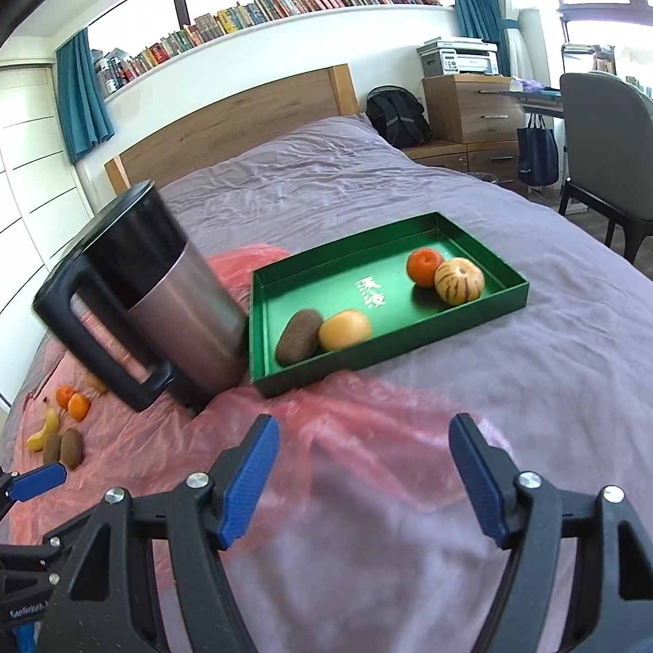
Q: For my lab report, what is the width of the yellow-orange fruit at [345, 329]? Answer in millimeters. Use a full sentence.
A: Width-wise, the yellow-orange fruit at [345, 329] comes in at 34 mm.
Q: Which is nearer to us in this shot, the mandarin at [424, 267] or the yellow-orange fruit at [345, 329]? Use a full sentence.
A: From the camera's viewpoint, the closer of the mandarin at [424, 267] and the yellow-orange fruit at [345, 329] is the yellow-orange fruit.
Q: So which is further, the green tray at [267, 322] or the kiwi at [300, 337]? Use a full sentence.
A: In terms of distance to the camera, between the green tray at [267, 322] and the kiwi at [300, 337] the larger belongs to the green tray.
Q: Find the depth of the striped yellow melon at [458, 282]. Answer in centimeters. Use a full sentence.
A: The camera sees the striped yellow melon at [458, 282] at a depth of 30.3 cm.
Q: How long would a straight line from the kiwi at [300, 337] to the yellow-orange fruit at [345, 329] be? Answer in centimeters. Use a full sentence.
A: A straight line from the kiwi at [300, 337] to the yellow-orange fruit at [345, 329] would be 5.1 cm long.
